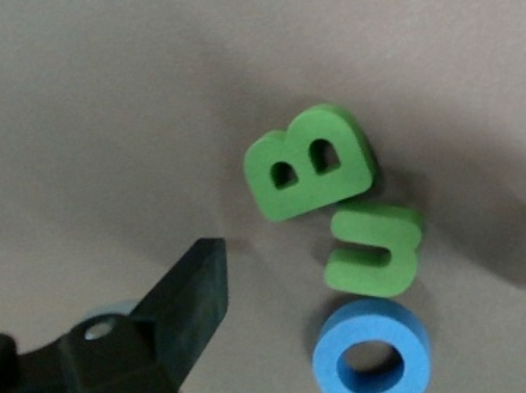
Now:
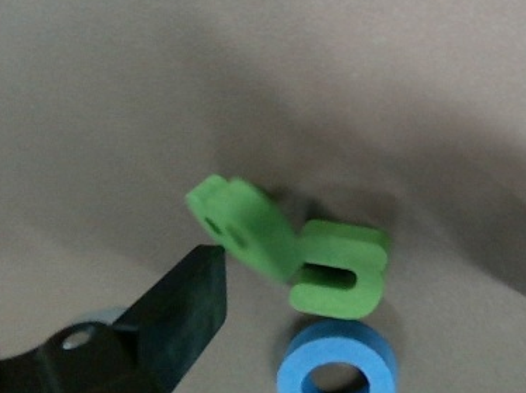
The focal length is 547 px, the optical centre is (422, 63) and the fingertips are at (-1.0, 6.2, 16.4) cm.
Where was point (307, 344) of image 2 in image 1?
[342, 323]
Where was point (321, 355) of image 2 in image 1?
[356, 334]
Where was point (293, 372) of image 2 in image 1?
[328, 351]
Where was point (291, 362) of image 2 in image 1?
[327, 341]
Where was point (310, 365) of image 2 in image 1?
[345, 344]
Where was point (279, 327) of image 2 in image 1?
[313, 306]
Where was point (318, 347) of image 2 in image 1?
[353, 325]
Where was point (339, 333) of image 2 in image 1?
[374, 311]
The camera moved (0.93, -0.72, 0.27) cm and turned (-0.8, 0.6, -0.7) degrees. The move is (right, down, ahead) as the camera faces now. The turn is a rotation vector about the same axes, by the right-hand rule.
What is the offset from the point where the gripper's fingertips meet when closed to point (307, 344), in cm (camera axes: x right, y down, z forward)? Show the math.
Same point in image 1: (342, 323)
Lens distortion: small
Without the rotation = (342, 323) rotated by (0.8, -0.6, 0.7) degrees = (334, 313)
Parallax in y = 313 − 344 = -31 px
Pixels from centre = 313 − 63 = 250 px
Depth = (focal length × move down − pixels from centre × move ahead) ÷ parallax = (547 × (-0.72) − 250 × 0.27) ÷ (-31) = (-393.84 − 67.5) ÷ (-31) = -461.34 ÷ (-31) = 14.9 cm
Right of the camera = (x − centre x) × depth ÷ focal length = (307 − 422) × 14.9 ÷ 547 = -3.1 cm
Down from the camera = (y − centre y) × depth ÷ focal length = (344 − 63) × 14.9 ÷ 547 = 7.7 cm
Offset = (right, down, depth) − fingertips = (-3.1, 7.7, 14.9) − (-1.0, 6.2, 16.4) = (-2.1, 1.5, -1.5) cm
Would the fingertips close on that exact spot? maybe
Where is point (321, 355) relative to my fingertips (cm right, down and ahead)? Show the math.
Same point in image 1: (356, 334)
Lens distortion: small
Without the rotation = (356, 334) rotated by (0.8, -0.6, 0.7) degrees = (347, 324)
Parallax in y = 324 − 355 = -31 px
Pixels from centre = 324 − 63 = 261 px
Depth = (focal length × move down − pixels from centre × move ahead) ÷ parallax = (547 × (-0.72) − 261 × 0.27) ÷ (-31) = (-393.84 − 70.47) ÷ (-31) = -464.31 ÷ (-31) = 15.0 cm
Right of the camera = (x − centre x) × depth ÷ focal length = (321 − 422) × 15.0 ÷ 547 = -2.8 cm
Down from the camera = (y − centre y) × depth ÷ focal length = (355 − 63) × 15.0 ÷ 547 = 8.0 cm
Offset = (right, down, depth) − fingertips = (-2.8, 8.0, 15.0) − (-1.0, 6.2, 16.4) = (-1.8, 1.8, -1.4) cm
Would the fingertips close on that exact spot? maybe
